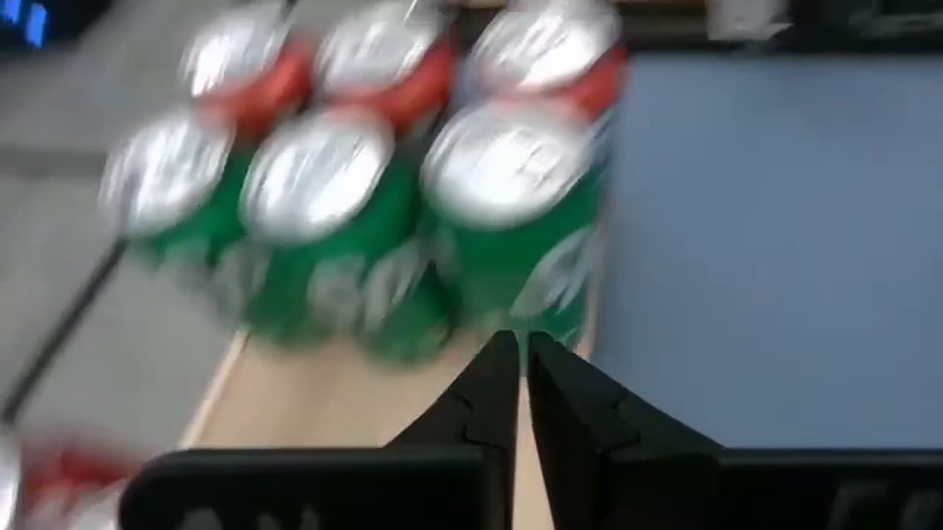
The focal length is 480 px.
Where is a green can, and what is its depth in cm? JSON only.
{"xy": [512, 171], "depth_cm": 15.7}
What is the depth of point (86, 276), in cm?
153.2
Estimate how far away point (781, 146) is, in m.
0.365
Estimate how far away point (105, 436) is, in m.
1.209
